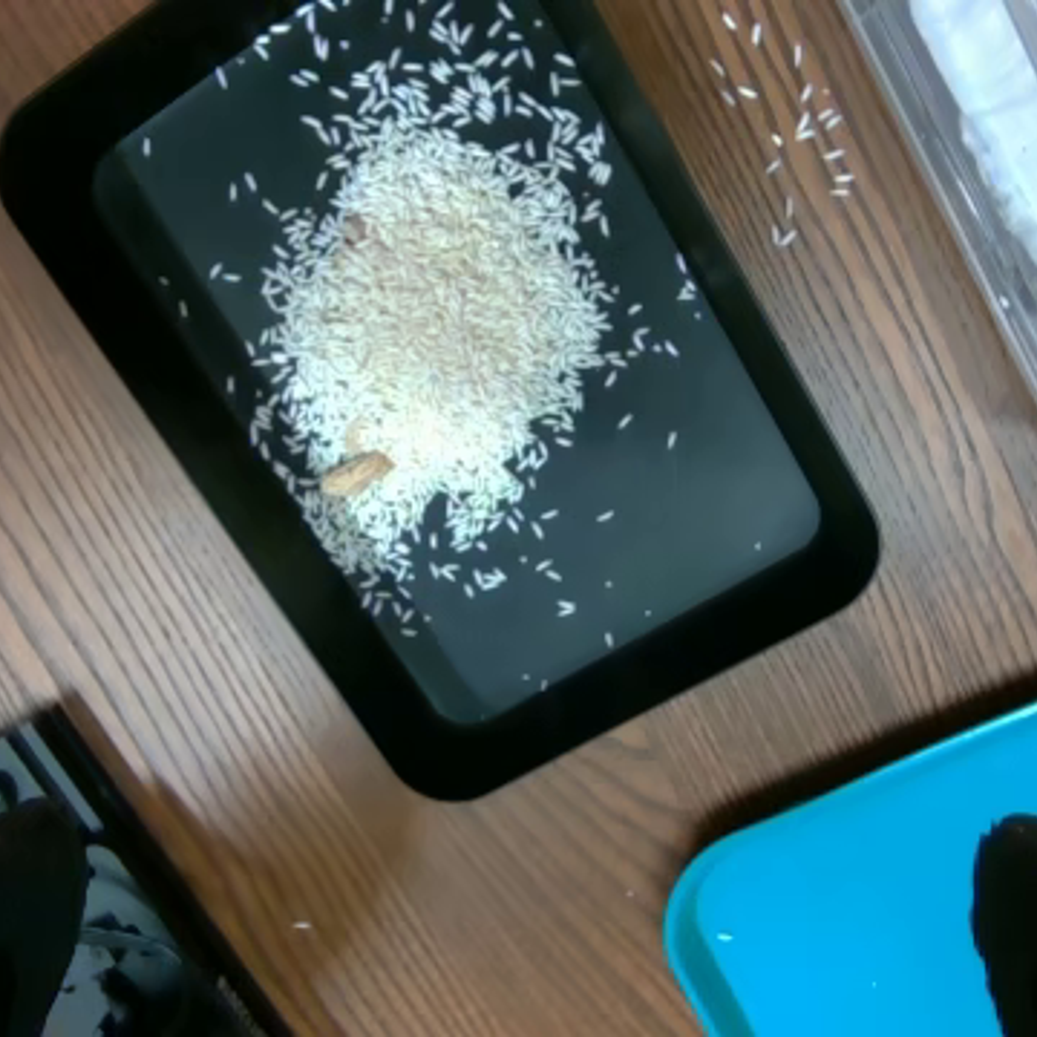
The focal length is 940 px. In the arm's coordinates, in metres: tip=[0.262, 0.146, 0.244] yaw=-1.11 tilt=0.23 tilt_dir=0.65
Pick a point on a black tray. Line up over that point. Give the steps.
Black tray: at (733, 551)
Where the gripper would land: (563, 456)
Offset right in the picture ≈ 0.063 m
Offset up in the picture ≈ -0.035 m
Picture right, in the arm's axes = (cos(yaw), sin(yaw)) = (cos(-1.11), sin(-1.11)) = (0.445, -0.896)
Picture up, in the arm's axes = (-sin(yaw), cos(yaw)) = (0.896, 0.445)
Move = offset right × picture right + offset up × picture up = 0.063 × (0.445, -0.896) + (-0.035) × (0.896, 0.445) = (-0.003, -0.072) m
Target = tip + move = (0.262, 0.146) + (-0.003, -0.072) = (0.259, 0.074) m
Distance to move = √((-0.003)² + (-0.072)²) = 0.072 m
Lined up to begin with (within 0.02 m)? 0.072 ≥ 0.02, so no
